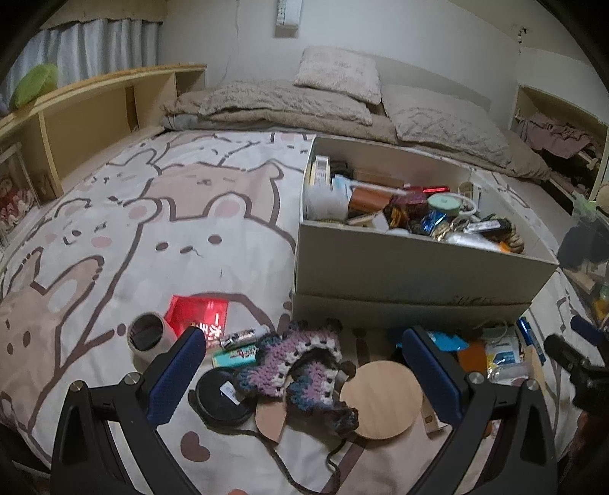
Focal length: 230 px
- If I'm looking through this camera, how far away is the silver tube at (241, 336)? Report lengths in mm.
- 196 mm
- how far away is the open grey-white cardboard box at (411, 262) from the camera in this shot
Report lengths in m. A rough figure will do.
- 0.16 m
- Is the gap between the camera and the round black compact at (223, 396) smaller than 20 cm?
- yes
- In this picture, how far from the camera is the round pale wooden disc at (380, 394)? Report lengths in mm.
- 153 mm
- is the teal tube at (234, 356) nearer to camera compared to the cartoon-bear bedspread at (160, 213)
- yes
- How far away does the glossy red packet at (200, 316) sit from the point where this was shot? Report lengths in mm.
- 215 mm
